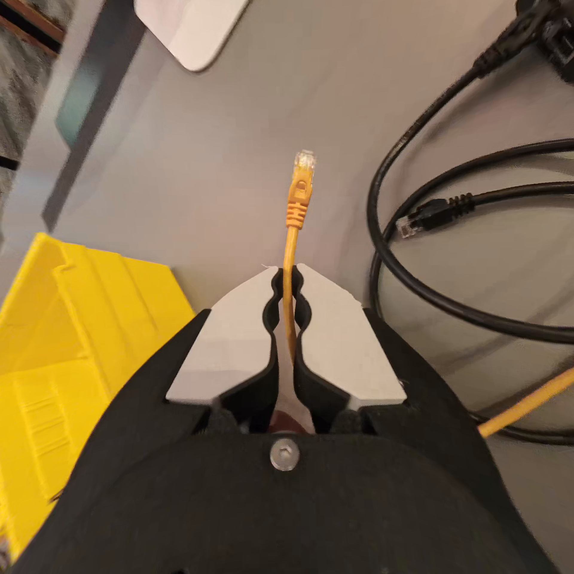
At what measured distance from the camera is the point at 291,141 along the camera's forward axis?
0.197 meters

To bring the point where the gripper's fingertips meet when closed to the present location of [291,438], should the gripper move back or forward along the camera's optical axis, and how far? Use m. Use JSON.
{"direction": "back", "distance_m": 0.091}

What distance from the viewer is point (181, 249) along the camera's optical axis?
0.254 metres

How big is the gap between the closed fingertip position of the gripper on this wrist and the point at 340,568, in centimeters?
11.9

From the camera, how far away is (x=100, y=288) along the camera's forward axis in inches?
6.88

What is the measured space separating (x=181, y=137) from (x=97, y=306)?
0.194 metres

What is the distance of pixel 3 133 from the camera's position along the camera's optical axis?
2272 millimetres

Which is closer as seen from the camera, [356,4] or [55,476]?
[356,4]

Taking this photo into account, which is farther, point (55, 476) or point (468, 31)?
point (55, 476)

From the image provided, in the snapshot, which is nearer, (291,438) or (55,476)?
(291,438)

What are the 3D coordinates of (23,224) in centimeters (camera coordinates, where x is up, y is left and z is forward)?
(11.5, 48.0, 43.9)

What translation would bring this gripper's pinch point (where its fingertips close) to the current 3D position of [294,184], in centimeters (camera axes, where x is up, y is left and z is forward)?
(4.3, -0.4, -1.9)

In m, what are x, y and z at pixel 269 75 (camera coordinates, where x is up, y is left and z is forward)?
(0.180, 0.015, 0.205)

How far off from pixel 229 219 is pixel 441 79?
0.595 feet

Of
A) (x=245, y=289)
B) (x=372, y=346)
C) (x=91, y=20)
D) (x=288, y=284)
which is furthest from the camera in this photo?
(x=91, y=20)

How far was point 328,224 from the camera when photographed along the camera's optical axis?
18.4 cm

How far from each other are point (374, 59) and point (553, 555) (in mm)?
315

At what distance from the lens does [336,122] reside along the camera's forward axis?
180mm

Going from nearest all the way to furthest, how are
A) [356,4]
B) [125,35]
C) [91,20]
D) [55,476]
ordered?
[356,4] < [55,476] < [125,35] < [91,20]

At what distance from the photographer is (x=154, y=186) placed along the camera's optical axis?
27.3cm

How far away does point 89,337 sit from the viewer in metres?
0.146

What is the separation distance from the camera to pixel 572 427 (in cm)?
12.5

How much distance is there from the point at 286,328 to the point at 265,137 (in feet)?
0.555

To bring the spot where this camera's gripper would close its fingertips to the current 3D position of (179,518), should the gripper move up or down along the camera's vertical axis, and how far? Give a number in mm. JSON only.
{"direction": "down", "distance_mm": 50}

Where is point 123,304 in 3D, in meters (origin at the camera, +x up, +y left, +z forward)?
(-0.013, 0.123, 0.181)

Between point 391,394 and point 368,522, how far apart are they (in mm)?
29

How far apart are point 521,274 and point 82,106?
53.0 cm
